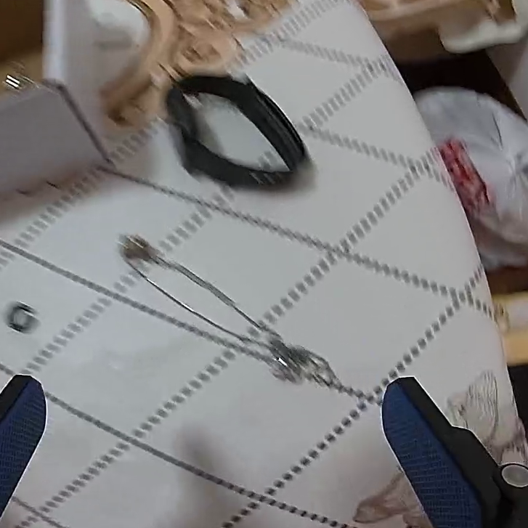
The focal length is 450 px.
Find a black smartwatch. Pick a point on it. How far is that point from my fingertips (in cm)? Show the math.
Where the fingertips would meet: pixel (216, 381), depth ~ 12.9 cm
Black smartwatch: pixel (198, 158), depth ~ 20.6 cm
Ahead = object depth - fingertip depth = 20.6 - 12.9 = 7.7 cm
Right of the fingertips ~ -0.8 cm
Down from the fingertips ~ -8.3 cm
Straight-line distance = sqrt(ahead**2 + right**2 + down**2) = sqrt(7.7**2 + (-0.8)**2 + (-8.3)**2) = 11.3 cm
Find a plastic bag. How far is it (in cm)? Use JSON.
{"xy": [505, 171], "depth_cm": 47.8}
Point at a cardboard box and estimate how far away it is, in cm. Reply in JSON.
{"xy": [25, 21], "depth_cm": 24.6}
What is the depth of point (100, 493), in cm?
18.1
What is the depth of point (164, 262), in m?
0.211
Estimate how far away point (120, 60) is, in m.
0.255
